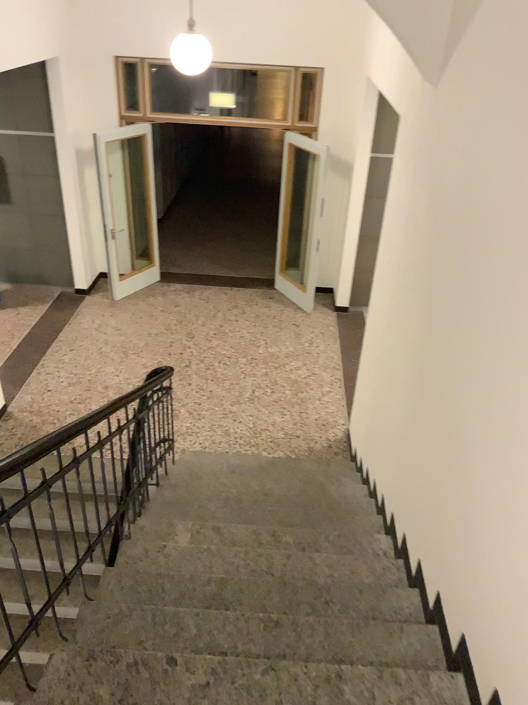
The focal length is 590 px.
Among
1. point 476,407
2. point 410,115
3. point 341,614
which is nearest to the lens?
point 476,407

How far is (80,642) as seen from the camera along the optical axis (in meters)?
2.32

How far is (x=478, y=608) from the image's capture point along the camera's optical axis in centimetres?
207

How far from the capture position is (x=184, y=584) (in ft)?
9.22

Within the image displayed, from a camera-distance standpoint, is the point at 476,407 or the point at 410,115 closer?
the point at 476,407

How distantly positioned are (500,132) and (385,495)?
234cm

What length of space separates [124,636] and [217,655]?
1.31ft

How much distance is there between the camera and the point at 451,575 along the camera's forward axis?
2387mm

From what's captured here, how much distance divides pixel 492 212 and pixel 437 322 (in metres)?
0.76

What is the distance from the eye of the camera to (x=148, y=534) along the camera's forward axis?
341 cm

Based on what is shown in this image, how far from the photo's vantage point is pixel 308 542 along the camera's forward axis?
3.38 metres

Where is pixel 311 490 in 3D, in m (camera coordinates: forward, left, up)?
(4.30, -0.35, -1.06)

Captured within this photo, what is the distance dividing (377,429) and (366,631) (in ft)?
6.07

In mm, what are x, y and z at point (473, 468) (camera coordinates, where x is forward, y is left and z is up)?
(2225, -797, -467)

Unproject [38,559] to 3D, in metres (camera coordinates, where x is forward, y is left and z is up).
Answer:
(2.30, 0.88, -0.84)

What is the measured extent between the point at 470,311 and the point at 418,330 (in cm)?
81

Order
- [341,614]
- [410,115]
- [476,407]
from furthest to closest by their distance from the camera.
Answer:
[410,115], [341,614], [476,407]

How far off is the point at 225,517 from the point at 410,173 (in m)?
2.45

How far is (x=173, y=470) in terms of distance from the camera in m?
4.57

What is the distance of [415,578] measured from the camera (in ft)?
9.64

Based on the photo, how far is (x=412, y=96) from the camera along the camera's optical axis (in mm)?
3594

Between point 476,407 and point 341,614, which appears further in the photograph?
point 341,614
